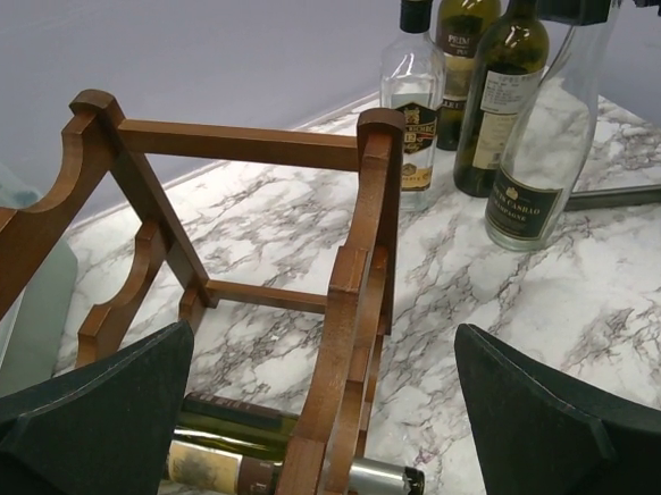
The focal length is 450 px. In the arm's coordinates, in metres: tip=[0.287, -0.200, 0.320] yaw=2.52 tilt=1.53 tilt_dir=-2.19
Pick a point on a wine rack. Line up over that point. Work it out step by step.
Wine rack: pixel (357, 284)
Where the gripper would land: (335, 402)
Error right in the image ≈ 0.011 m
Error up in the image ≈ 0.051 m
Image right, in the arm's axes = (cos(yaw), sin(yaw)) = (cos(2.52), sin(2.52)) = (-0.813, 0.582)
Image up, in the arm's axes = (-sin(yaw), cos(yaw)) = (-0.582, -0.813)
Move = error right · image right + error up · image up = 0.011 · (-0.813, 0.582) + 0.051 · (-0.582, -0.813) = (-0.039, -0.035) m
Goal = tip + move = (0.287, -0.200) + (-0.039, -0.035) = (0.248, -0.235) m
Distance to move = √((-0.039)² + (-0.035)²) = 0.052 m
Lined up already (within 0.02 m)? 0.052 ≥ 0.02, so no
